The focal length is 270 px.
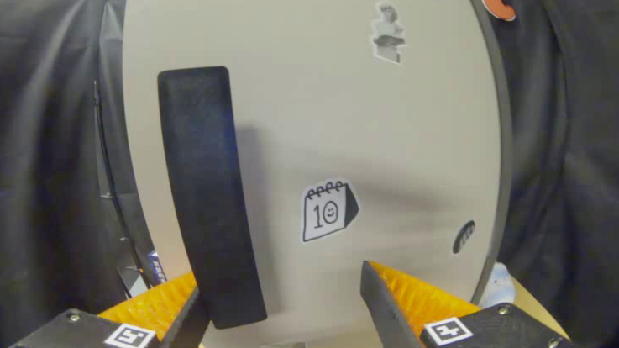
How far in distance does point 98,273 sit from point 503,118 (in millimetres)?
1185

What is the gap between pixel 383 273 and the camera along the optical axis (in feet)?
0.44

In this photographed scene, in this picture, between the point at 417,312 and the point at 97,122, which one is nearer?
the point at 417,312

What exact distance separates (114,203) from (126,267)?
0.985 ft

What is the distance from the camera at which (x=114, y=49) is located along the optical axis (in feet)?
2.23

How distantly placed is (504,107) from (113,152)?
3.301 feet

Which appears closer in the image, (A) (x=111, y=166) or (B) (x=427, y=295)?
(B) (x=427, y=295)

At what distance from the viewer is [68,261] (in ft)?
2.01

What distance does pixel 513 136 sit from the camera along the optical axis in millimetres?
724

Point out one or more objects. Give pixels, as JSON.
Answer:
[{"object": "door handle", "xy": [208, 193]}]

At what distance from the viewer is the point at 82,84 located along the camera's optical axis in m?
0.64

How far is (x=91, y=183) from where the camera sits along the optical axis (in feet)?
2.35

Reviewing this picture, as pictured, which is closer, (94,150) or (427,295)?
(427,295)

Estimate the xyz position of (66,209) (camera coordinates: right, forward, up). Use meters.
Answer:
(-0.783, 0.629, -0.148)

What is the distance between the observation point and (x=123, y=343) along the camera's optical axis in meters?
0.06

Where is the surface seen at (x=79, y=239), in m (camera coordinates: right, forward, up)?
(-0.770, 0.665, -0.268)

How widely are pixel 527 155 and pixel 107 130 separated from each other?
1.44m

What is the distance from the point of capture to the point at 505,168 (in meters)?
0.27
